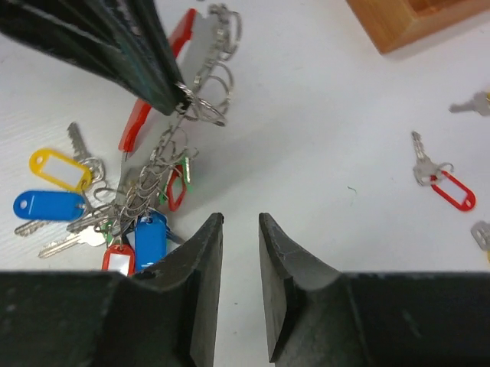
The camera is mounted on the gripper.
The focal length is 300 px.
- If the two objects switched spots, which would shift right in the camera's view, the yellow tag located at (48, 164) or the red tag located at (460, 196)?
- The yellow tag.
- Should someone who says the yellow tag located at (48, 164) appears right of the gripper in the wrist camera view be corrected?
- Yes.
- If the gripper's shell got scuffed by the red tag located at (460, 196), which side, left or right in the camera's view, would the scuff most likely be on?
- Right.
